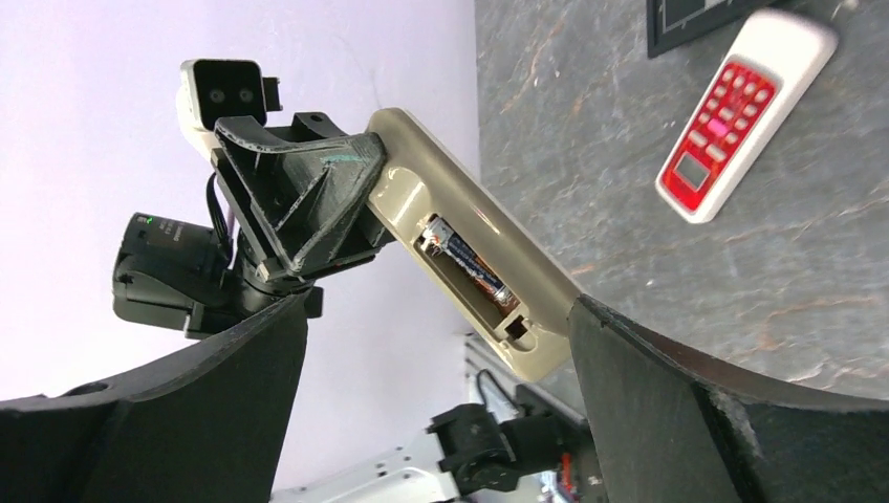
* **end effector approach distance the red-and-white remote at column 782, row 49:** 6.7 in.
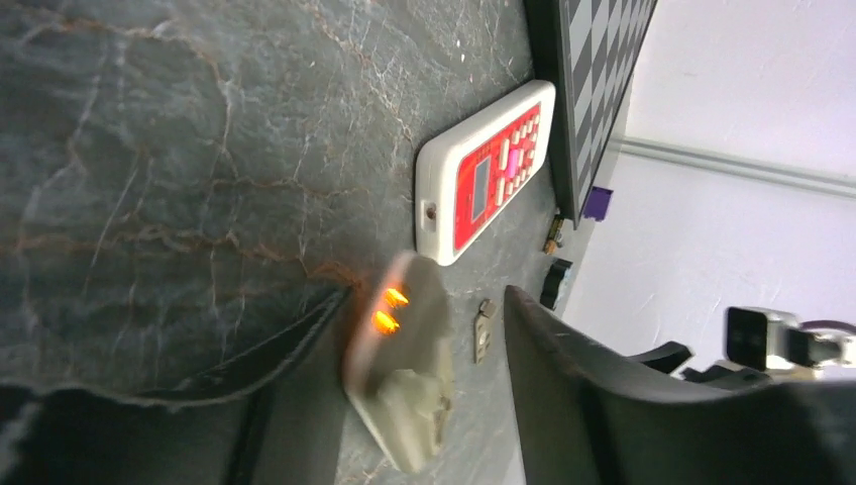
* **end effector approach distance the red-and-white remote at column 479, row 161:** 2.4 in.
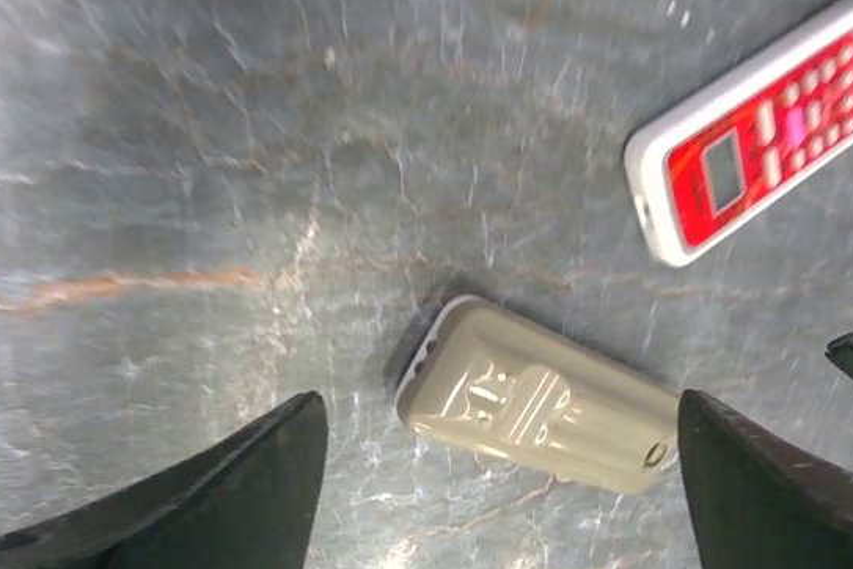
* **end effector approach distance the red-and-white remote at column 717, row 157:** 4.5 in.
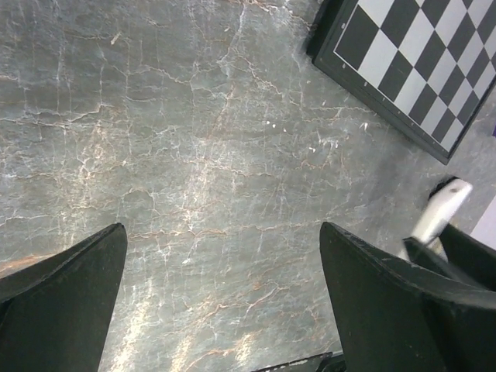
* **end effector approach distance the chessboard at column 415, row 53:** 7.9 in.
